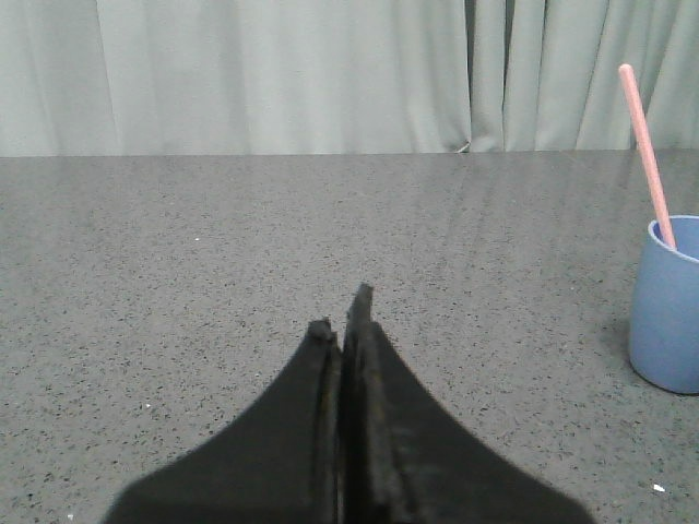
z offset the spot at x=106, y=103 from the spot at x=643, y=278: 38.4 centimeters
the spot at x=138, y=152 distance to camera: 78.4 centimeters
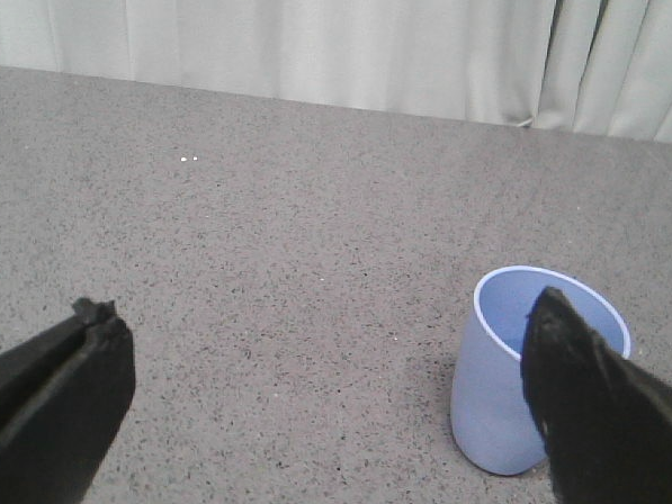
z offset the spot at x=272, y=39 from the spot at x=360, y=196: 11.8 centimeters
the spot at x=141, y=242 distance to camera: 45.4 centimeters
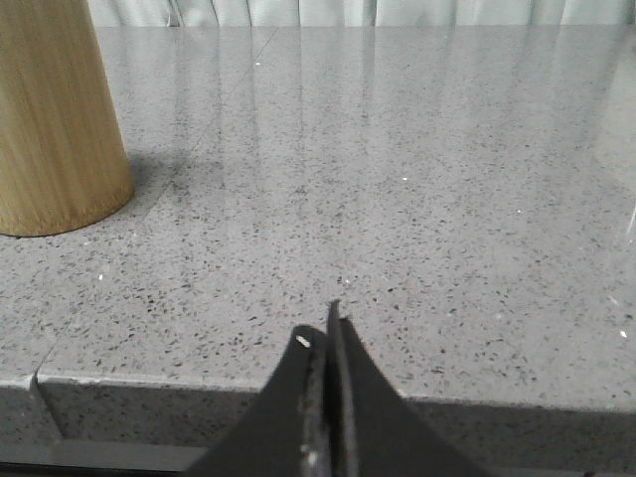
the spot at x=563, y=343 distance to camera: 19.2 centimeters
